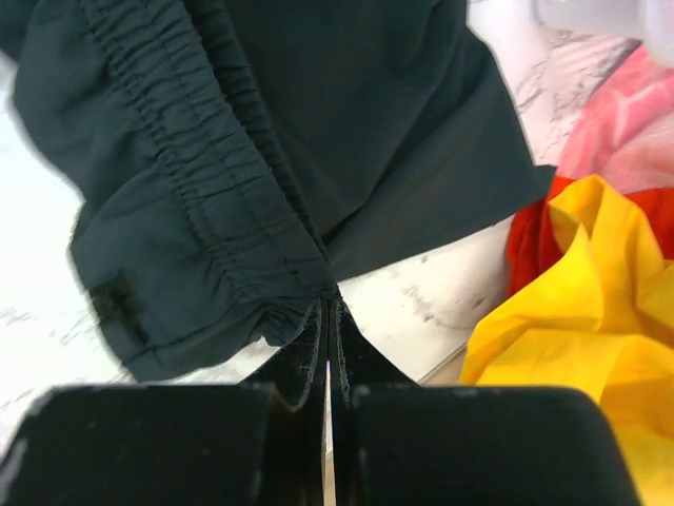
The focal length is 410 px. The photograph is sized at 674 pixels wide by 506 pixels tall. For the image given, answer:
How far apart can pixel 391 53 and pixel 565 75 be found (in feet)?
0.57

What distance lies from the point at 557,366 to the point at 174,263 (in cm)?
25.0

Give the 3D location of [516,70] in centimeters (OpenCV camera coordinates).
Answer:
(14.1, -14.2, 31.6)

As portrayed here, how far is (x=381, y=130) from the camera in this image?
0.27 m

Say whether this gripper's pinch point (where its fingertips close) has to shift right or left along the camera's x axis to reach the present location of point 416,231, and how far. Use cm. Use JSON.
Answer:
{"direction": "right", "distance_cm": 6.2}

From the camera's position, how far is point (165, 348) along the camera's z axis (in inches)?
7.54

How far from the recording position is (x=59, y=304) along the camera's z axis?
232 mm

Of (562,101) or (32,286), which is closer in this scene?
(32,286)

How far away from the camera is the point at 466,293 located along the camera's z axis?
0.36 m

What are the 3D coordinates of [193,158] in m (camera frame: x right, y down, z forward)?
(-0.061, -0.041, 0.176)

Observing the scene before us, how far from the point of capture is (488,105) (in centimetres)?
28.3

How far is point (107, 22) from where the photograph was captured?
171 mm

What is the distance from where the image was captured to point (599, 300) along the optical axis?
28.4 cm

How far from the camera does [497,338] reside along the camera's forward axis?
30.6cm

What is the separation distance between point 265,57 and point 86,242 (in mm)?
136

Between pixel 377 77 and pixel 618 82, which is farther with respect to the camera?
pixel 618 82

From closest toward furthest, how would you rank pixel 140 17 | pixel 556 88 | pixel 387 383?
pixel 387 383 < pixel 140 17 < pixel 556 88

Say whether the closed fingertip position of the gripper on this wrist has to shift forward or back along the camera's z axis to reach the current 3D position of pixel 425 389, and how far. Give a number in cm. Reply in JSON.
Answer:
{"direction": "back", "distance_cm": 11.5}

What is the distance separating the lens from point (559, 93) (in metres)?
0.34

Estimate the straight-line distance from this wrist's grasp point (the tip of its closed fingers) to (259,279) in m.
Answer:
0.04

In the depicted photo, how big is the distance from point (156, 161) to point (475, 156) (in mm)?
214

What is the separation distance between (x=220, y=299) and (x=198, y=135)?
7.2cm

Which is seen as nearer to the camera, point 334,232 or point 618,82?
point 334,232

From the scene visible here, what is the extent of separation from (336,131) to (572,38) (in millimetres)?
225

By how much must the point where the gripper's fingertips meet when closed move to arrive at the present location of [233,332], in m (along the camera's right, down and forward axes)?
(-0.046, 0.016, 0.046)

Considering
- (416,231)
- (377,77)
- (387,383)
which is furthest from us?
(416,231)

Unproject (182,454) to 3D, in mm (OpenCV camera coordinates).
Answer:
(-12, 15, 31)
